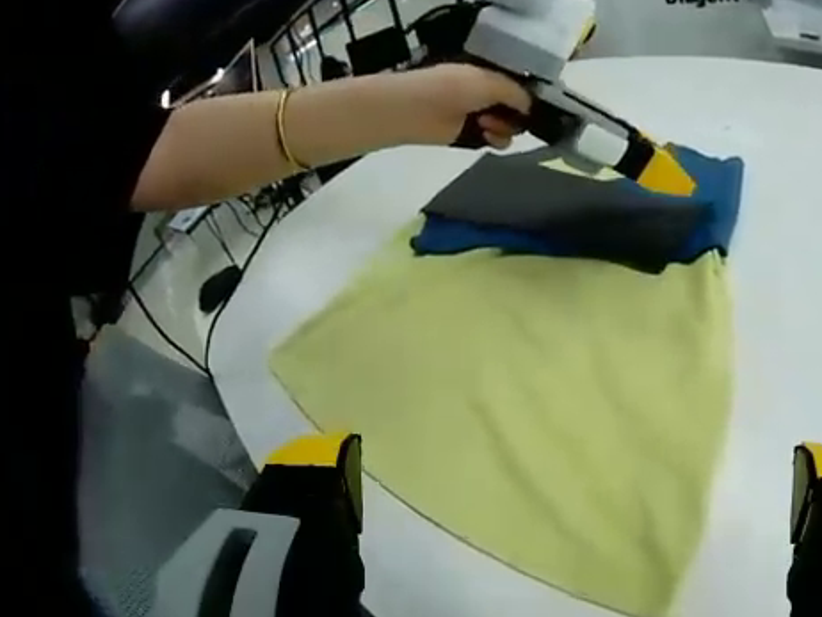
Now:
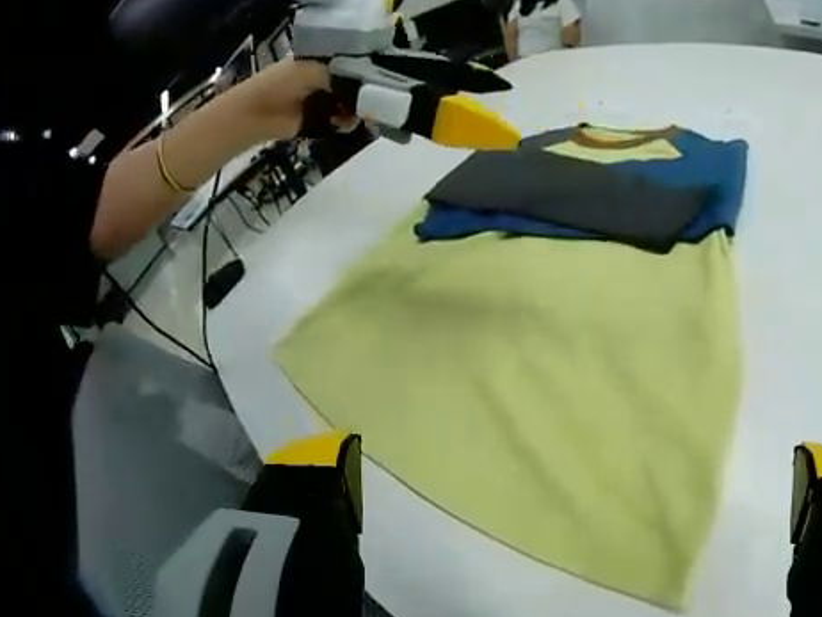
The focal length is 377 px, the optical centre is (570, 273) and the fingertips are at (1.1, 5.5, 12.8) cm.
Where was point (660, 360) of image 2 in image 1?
[652, 380]
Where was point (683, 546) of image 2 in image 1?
[670, 563]
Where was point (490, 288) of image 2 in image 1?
[485, 305]
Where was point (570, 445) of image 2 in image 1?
[560, 462]
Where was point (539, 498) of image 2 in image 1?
[528, 514]
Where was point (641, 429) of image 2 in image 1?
[631, 449]
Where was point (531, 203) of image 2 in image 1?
[526, 220]
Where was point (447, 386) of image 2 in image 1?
[442, 400]
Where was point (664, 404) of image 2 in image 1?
[654, 424]
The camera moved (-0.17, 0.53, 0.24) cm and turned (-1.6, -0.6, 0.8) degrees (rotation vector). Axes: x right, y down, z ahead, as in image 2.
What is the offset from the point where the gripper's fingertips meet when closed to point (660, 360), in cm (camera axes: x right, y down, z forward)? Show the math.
Same point in image 1: (652, 380)
Lens distortion: small
With the camera's turn undone = (652, 380) rotated by (1.6, 0.6, -0.8) degrees = (657, 368)
Disparity in y = 368 - 360 = 8 px, too small to triangulate
Estimated depth ≈ 20.0 cm
Right of the camera ≈ 5.0 cm
Down from the camera ≈ 4.8 cm
Offset = (right, down, depth) - fingertips = (5.0, 4.8, 20.0) - (1.1, 5.5, 12.8) = (3.9, -0.7, 7.2) cm
Would the fingertips close on that exact spot? no
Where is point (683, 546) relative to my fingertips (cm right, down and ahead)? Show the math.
Same point in image 1: (670, 563)
Lens distortion: too large to triangulate
Estimated depth ≈ 12.5 cm
Right of the camera ≈ 4.8 cm
Down from the camera ≈ 11.7 cm
Offset = (right, down, depth) - fingertips = (4.8, 11.7, 12.5) - (1.1, 5.5, 12.8) = (3.7, 6.2, -0.3) cm
Would the fingertips close on that exact spot? no
